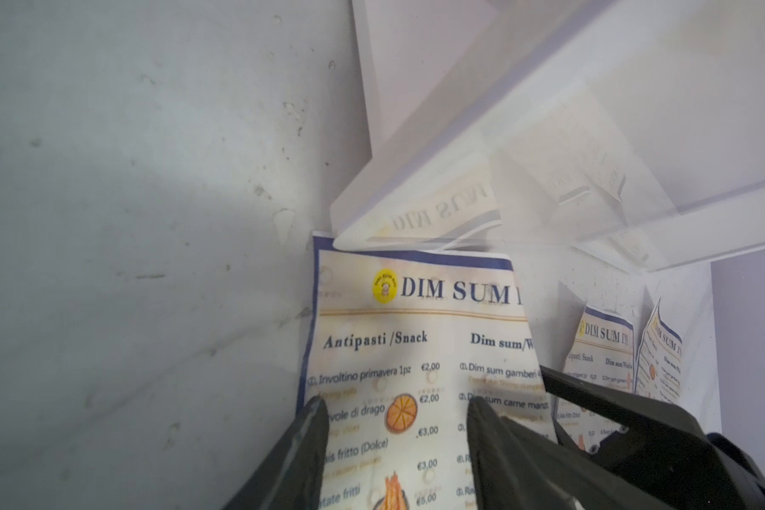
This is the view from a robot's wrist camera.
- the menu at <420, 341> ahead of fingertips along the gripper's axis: 3 centimeters
